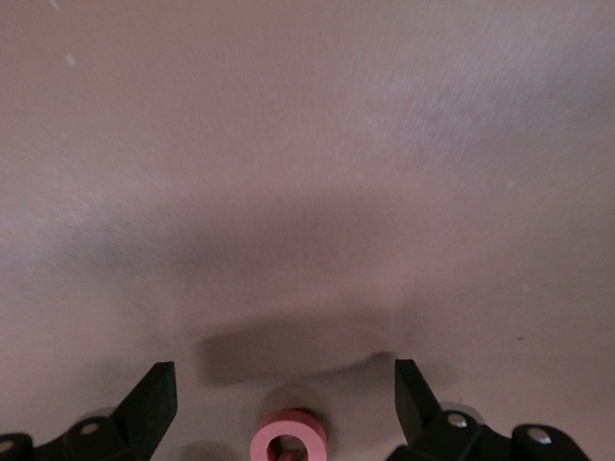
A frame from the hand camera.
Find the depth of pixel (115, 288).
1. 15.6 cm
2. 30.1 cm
1.

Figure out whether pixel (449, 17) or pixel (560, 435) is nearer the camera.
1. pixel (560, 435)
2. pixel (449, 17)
1.

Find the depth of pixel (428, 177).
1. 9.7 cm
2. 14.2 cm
2.

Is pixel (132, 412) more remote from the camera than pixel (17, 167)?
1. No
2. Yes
1.

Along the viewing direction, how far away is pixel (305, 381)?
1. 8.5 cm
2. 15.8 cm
2.

